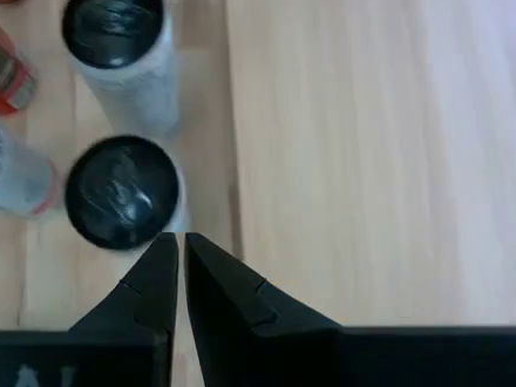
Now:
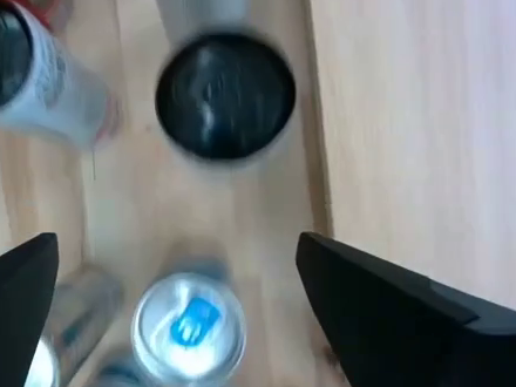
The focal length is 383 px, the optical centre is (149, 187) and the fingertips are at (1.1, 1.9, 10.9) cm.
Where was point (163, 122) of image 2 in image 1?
[70, 212]
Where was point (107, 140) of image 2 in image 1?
[52, 210]
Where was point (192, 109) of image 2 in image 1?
[94, 202]
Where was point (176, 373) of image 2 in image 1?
out of view
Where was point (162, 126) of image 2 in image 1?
[68, 214]
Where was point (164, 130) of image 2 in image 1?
[70, 220]
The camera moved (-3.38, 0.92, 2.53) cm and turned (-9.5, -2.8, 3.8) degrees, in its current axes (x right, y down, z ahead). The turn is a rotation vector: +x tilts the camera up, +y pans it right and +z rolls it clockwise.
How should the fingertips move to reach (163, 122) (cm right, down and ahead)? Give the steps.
Match in image 1: (70, 212)
Lens distortion: small
With the camera's turn undone = (70, 212) rotated by (9.5, 2.8, -3.8) degrees = (89, 153)
Shift in x = 89 - 163 = -74 px
Pixels from centre = 89 - 149 = -60 px
Depth = (focal length · move right - pixels from centre · move ahead) / shift = (383 · (-3.38) - (-60) · 2.53) / (-74) = (-1294.54 - (-151.8)) / (-74) = -1142.74 / (-74) = 15.4 cm
Right of the camera = (x - centre x) · depth / focal length = (163 - 149) · 15.4 / 383 = 0.6 cm
Down from the camera = (y - centre y) · depth / focal length = (122 - 187) · 15.4 / 383 = -2.6 cm
Offset = (right, down, depth) - fingertips = (0.6, -2.6, 15.4) - (1.1, 1.9, 10.9) = (-0.5, -4.5, 4.5) cm
If I closed now, would that point be between the fingertips? no
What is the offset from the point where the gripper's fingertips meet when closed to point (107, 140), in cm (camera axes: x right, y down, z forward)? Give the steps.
Match in image 1: (52, 210)
Lens distortion: small
With the camera's turn undone = (52, 210) rotated by (9.5, 2.8, -3.8) degrees = (71, 152)
Shift in x = 71 - 107 = -36 px
Pixels from centre = 71 - 149 = -78 px
Depth = (focal length · move right - pixels from centre · move ahead) / shift = (383 · (-3.38) - (-78) · 2.53) / (-36) = (-1294.54 - (-197.34)) / (-36) = -1097.2 / (-36) = 30.5 cm
Right of the camera = (x - centre x) · depth / focal length = (107 - 149) · 30.5 / 383 = -3.3 cm
Down from the camera = (y - centre y) · depth / focal length = (140 - 187) · 30.5 / 383 = -3.7 cm
Offset = (right, down, depth) - fingertips = (-3.3, -3.7, 30.5) - (1.1, 1.9, 10.9) = (-4.4, -5.6, 19.6) cm
If I closed now, would that point be between the fingertips? no
